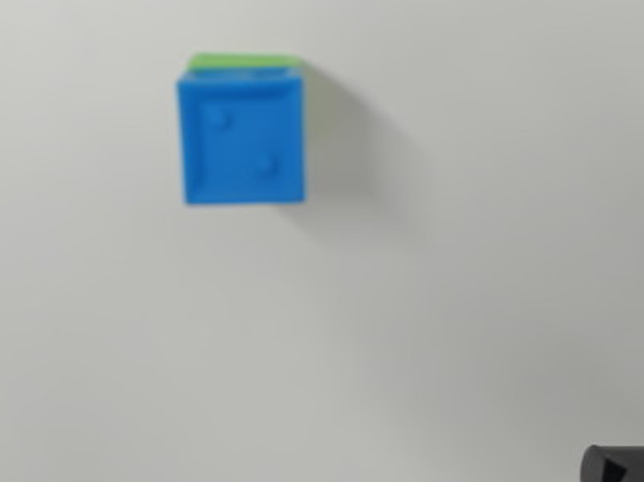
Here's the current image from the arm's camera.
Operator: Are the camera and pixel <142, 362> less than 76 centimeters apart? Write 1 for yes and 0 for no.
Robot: 1
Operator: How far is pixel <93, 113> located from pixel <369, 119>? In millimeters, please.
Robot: 149 millimeters.
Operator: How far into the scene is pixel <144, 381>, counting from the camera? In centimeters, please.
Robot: 48.3 centimeters.
